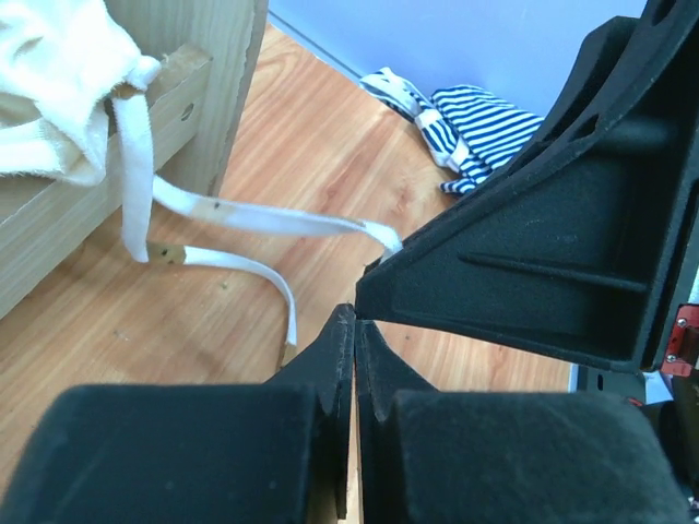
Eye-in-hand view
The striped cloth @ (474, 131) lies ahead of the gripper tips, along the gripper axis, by thirty centimetres.
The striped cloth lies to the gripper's right.
